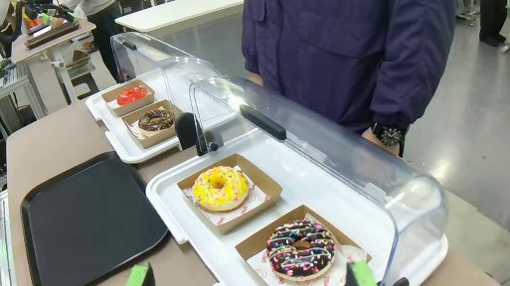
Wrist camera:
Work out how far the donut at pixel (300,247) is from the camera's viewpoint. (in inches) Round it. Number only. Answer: 18
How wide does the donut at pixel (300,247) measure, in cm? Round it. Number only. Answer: 9
